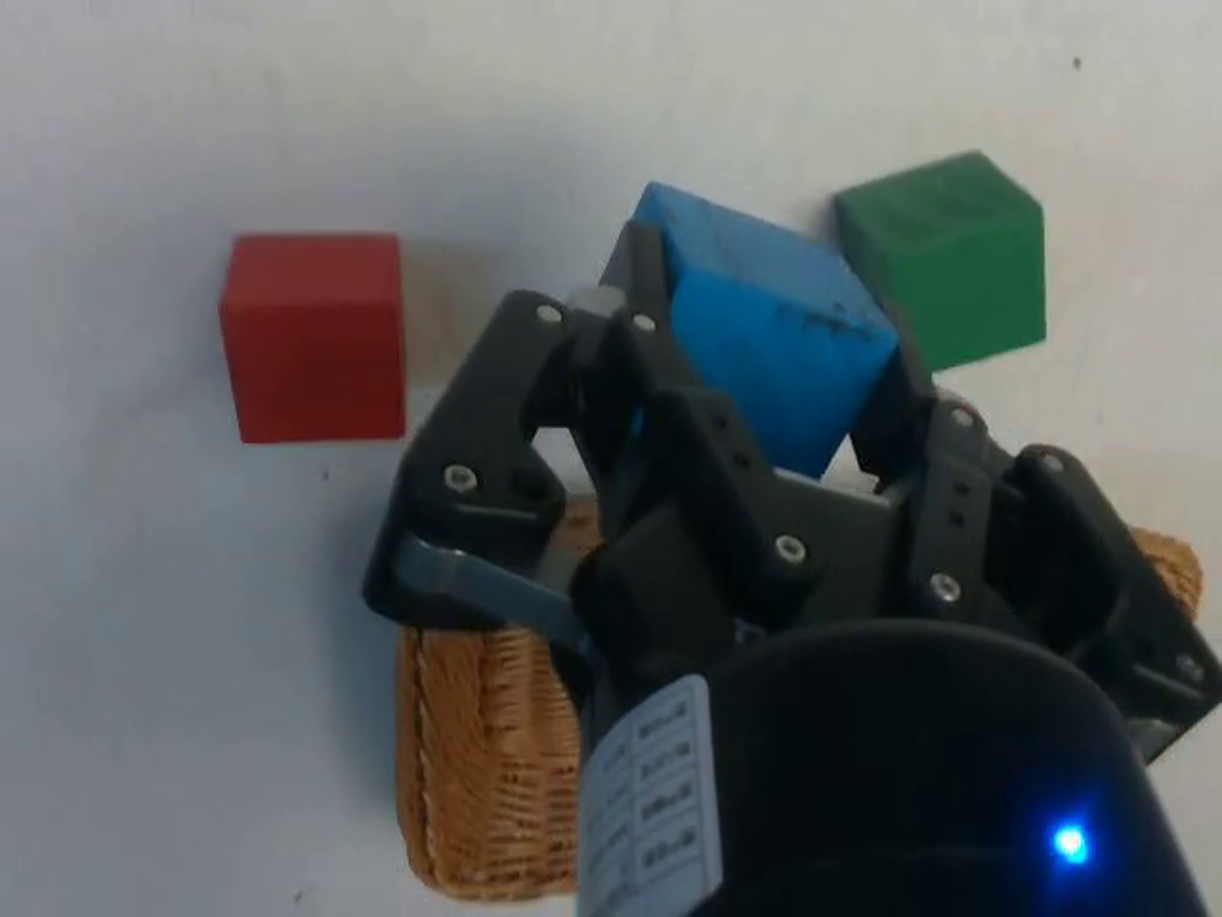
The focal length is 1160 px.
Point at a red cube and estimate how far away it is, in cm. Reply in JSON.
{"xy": [312, 306], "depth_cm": 33.2}
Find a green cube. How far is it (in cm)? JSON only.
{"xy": [944, 237], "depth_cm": 34.9}
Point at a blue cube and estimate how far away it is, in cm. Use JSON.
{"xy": [808, 335], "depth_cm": 20.6}
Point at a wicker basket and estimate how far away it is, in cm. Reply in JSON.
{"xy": [485, 755], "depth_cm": 49.9}
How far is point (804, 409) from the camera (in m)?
0.213
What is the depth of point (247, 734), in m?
0.491
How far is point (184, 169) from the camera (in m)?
0.353
